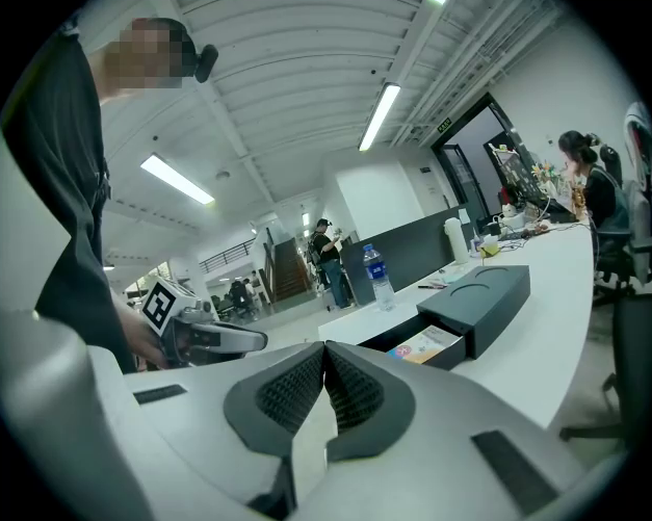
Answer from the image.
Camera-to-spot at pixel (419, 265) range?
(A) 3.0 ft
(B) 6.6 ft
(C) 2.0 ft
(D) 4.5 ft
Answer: C
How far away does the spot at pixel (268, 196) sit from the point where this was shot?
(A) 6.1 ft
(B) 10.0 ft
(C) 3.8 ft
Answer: B
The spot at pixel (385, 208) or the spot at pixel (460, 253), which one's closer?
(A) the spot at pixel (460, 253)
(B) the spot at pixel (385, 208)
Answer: A
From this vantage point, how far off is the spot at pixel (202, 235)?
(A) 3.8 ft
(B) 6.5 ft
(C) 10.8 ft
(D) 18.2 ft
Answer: C
